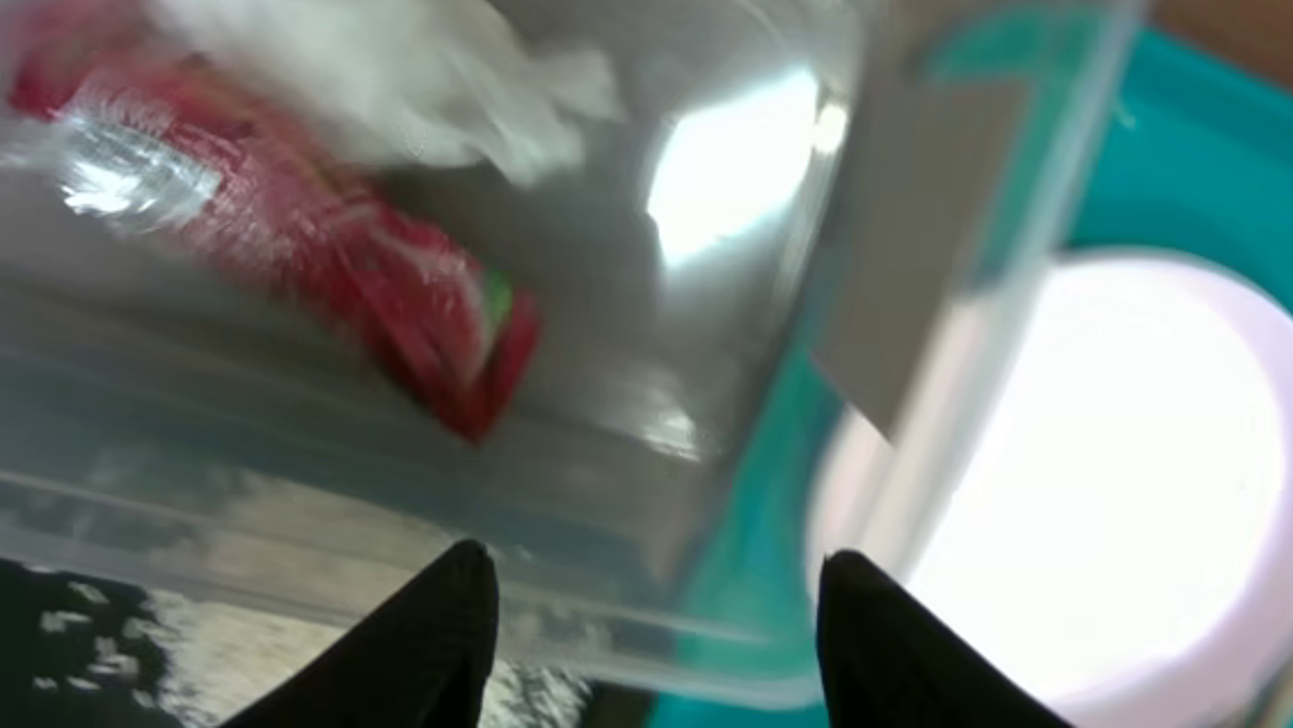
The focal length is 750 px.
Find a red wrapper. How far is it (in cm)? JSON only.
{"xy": [179, 156], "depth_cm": 19.5}
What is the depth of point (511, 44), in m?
0.215
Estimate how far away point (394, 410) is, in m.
0.239
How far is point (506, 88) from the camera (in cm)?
21.4
